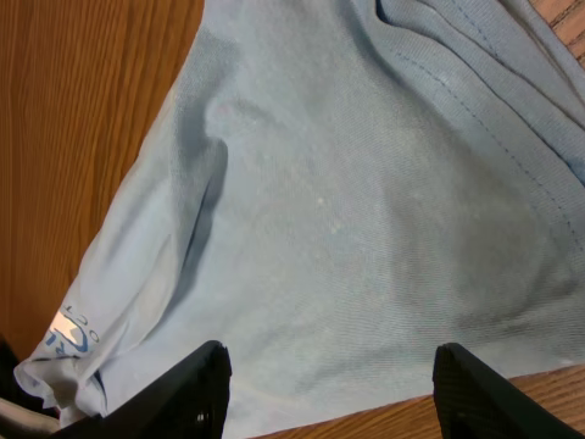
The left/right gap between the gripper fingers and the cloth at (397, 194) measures 2.5 centimetres right.
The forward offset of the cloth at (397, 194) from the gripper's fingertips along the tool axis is 6.9 centimetres.
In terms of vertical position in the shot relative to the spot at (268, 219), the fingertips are further down.
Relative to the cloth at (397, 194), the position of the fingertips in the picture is lower.
